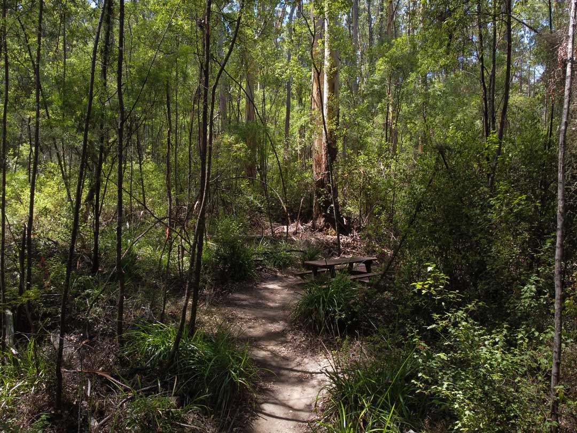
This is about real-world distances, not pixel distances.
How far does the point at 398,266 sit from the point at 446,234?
4.99ft

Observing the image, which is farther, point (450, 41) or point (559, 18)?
point (559, 18)

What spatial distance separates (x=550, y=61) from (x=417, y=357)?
7.08 m

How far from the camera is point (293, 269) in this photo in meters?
8.32

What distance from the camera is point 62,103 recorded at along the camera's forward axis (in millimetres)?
6781

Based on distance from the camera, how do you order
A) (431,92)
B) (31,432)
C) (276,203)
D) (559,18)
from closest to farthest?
1. (31,432)
2. (559,18)
3. (276,203)
4. (431,92)

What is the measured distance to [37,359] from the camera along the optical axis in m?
4.05

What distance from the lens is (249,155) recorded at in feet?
39.3

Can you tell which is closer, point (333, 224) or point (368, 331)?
point (368, 331)

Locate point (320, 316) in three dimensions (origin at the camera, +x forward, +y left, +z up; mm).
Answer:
(5172, -447, -1379)

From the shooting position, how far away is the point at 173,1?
23.4 ft

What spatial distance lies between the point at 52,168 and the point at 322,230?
7857mm

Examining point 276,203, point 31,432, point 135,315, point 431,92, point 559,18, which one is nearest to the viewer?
point 31,432

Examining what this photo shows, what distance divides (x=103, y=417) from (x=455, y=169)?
504cm

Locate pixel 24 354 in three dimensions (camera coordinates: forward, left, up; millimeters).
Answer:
(4094, 2895, -1513)

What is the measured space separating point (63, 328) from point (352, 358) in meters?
3.09

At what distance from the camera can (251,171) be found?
14.1m

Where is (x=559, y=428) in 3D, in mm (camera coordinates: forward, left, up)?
(2734, -1980, -1550)

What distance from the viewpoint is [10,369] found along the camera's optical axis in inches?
152

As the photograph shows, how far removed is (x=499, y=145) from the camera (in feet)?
16.6

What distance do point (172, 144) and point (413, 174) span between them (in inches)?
265

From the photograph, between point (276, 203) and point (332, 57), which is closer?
point (332, 57)

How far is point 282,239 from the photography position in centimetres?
1030
